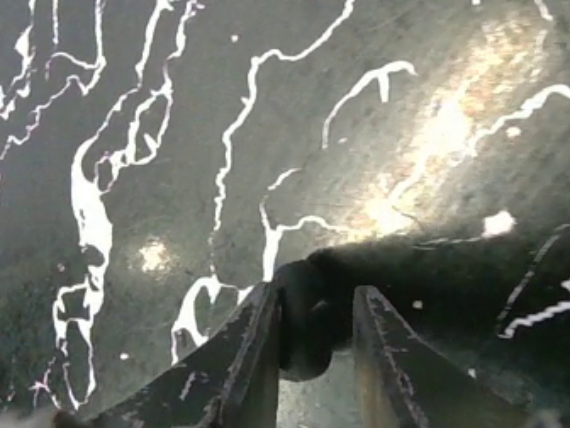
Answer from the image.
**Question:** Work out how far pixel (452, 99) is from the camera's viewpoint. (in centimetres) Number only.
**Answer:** 13.3

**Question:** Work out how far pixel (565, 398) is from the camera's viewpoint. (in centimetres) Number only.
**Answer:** 13.0

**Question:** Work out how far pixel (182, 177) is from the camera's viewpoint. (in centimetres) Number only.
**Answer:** 17.8

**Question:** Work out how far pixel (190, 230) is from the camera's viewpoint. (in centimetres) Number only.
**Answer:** 18.0

